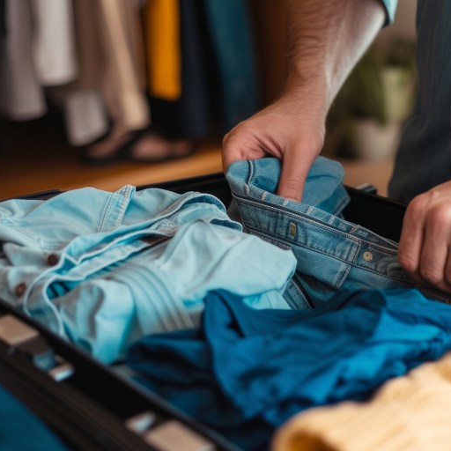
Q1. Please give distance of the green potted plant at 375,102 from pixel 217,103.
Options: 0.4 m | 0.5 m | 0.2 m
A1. 0.4 m

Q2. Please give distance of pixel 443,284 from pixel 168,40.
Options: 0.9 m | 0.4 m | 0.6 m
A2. 0.9 m

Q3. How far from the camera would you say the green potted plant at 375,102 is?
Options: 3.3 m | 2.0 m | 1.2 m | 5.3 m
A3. 2.0 m

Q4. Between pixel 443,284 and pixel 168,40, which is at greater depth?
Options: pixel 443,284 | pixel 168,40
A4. pixel 168,40

